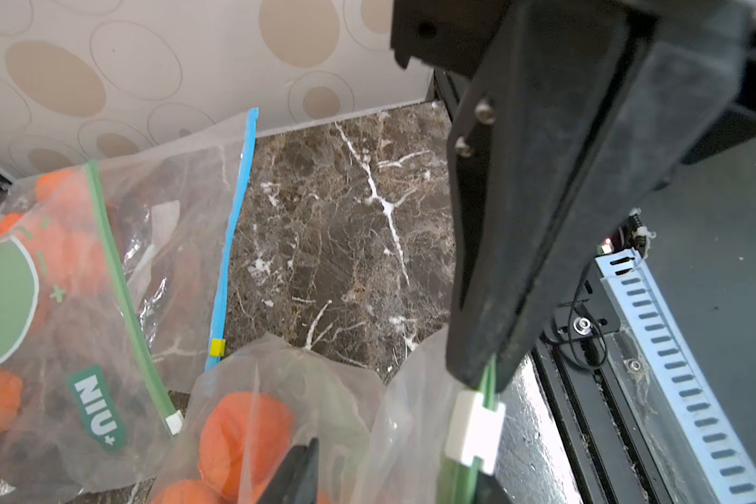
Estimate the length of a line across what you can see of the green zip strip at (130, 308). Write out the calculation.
Actual span ≈ 22.4 cm
Edges: (84, 165), (167, 422)
Span in the image = sqrt((167 - 84)^2 + (422 - 165)^2) = 270 px
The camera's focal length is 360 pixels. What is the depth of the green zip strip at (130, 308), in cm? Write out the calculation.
Distance from the camera = focal length * actual span / span in the image = 360 * 22.4 / 270 = 29.9 cm
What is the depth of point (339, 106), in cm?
57.9
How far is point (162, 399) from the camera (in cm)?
28.9
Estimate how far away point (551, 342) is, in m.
0.34
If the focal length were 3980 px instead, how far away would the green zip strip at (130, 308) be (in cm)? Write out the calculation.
Distance from the camera = focal length * actual span / span in the image = 3980 * 22.4 / 270 = 330.2 cm
